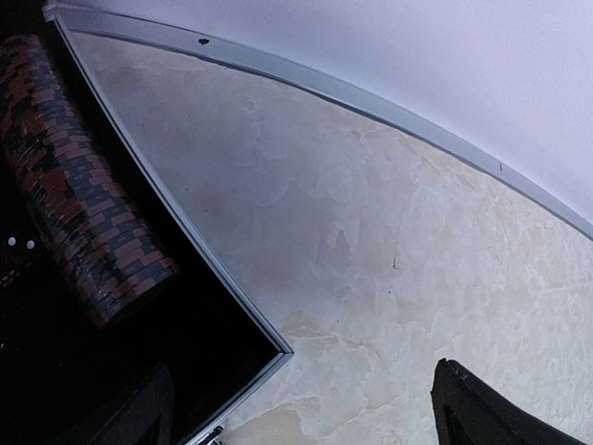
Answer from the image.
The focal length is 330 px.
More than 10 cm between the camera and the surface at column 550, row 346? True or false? True
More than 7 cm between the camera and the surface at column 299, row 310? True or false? True
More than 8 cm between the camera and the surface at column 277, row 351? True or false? True
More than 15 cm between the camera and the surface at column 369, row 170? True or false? True
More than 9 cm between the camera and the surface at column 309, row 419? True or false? True
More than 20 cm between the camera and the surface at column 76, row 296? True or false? False
